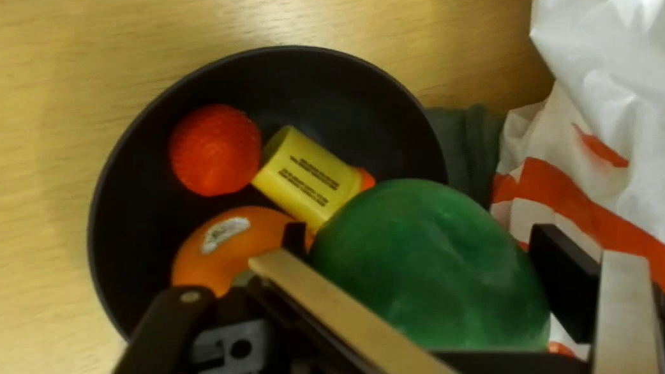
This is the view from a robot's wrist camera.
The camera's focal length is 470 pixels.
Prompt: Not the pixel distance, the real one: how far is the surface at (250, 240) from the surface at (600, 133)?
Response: Roughly 158 mm.

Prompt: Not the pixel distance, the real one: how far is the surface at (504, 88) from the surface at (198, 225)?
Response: Roughly 218 mm.

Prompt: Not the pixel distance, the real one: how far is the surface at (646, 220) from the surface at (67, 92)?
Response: Roughly 259 mm.

